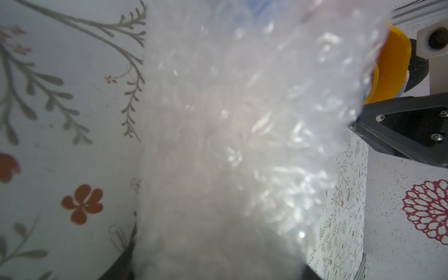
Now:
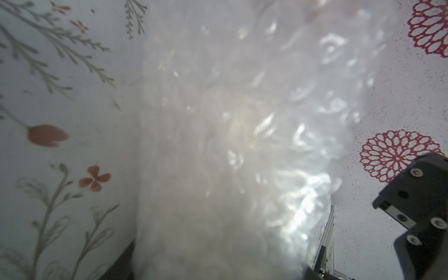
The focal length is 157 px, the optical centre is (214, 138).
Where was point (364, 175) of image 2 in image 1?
[407, 226]
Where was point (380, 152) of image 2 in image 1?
[429, 202]
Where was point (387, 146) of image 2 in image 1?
[439, 198]
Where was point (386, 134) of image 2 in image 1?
[437, 183]
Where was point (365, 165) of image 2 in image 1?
[408, 214]
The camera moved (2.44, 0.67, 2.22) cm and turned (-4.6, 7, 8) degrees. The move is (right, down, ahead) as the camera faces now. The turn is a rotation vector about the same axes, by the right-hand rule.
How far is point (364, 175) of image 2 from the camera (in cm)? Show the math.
Match in image 1: (407, 226)
Lens distortion: small, but non-square pixels can throw off triangulation
Depth by eye ~ 55.9 cm
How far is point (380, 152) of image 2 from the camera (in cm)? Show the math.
Match in image 1: (429, 202)
Lens distortion: small
With the camera's turn undone = (429, 202) rotated by (4.6, -7, -8) degrees = (383, 156)
Disparity in y = 156 - 152 = 4 px, too small to triangulate
Depth by eye ~ 53.4 cm
